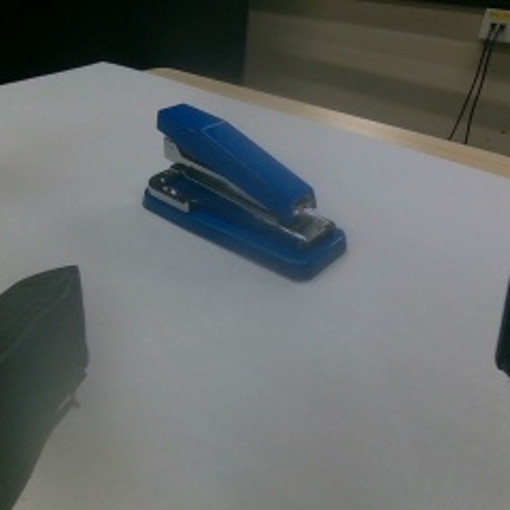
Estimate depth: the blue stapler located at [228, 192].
275 millimetres
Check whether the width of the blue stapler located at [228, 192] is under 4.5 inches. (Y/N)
Y
